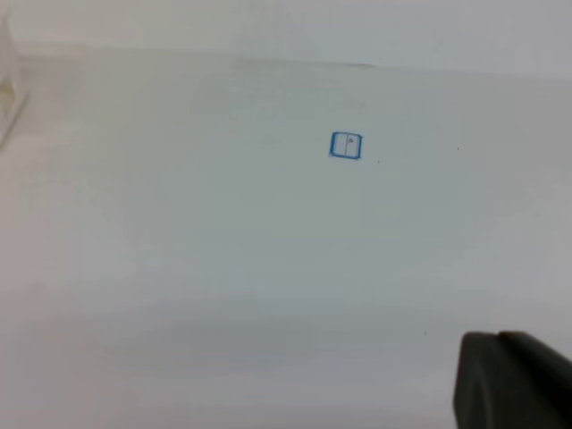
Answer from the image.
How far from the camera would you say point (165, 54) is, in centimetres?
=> 50 cm
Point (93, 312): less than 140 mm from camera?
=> no
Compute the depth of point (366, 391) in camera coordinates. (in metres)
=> 0.27 m
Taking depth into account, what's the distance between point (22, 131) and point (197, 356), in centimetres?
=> 23 cm
